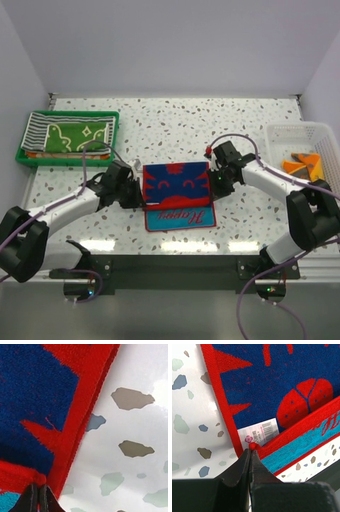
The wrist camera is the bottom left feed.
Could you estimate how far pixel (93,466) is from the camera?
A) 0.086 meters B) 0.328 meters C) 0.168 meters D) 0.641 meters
C
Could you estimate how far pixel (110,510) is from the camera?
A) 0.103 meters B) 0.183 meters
B
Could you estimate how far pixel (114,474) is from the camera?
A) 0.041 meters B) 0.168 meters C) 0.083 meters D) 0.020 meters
B
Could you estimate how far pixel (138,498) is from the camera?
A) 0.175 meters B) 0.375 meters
A
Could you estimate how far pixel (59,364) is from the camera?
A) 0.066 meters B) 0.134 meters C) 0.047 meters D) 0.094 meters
B
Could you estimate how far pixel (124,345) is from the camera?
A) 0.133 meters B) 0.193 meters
A
